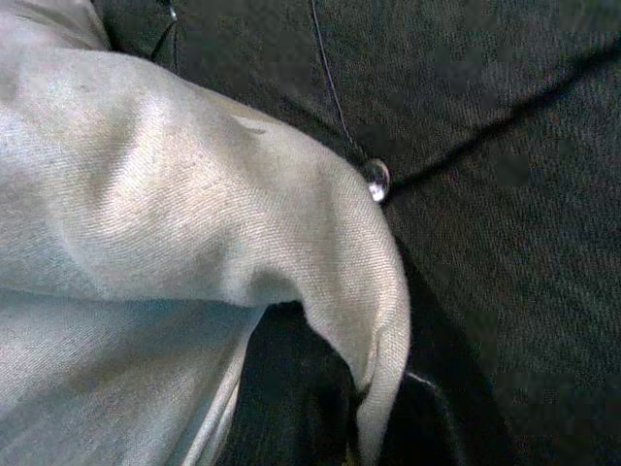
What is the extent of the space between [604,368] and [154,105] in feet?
0.341

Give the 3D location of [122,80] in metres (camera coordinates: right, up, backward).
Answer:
(-0.033, 0.026, -0.069)

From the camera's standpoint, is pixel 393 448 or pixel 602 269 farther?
pixel 602 269

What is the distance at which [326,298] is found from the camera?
2.37 inches

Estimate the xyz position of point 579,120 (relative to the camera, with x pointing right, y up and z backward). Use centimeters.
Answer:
(5.6, 2.2, -8.1)

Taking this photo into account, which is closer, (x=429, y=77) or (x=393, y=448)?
(x=393, y=448)

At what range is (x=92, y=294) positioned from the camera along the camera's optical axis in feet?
0.216

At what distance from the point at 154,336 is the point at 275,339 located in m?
0.029

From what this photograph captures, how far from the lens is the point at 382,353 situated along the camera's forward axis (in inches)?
2.39

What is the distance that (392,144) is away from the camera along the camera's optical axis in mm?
114

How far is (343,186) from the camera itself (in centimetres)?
6.8

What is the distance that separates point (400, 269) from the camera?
0.064 metres

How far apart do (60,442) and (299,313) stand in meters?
0.051

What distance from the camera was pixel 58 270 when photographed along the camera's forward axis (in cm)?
6.2

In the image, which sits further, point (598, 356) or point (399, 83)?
point (399, 83)

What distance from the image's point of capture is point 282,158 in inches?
2.66

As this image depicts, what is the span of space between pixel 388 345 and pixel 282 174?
1.25 inches

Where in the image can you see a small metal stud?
(377, 179)
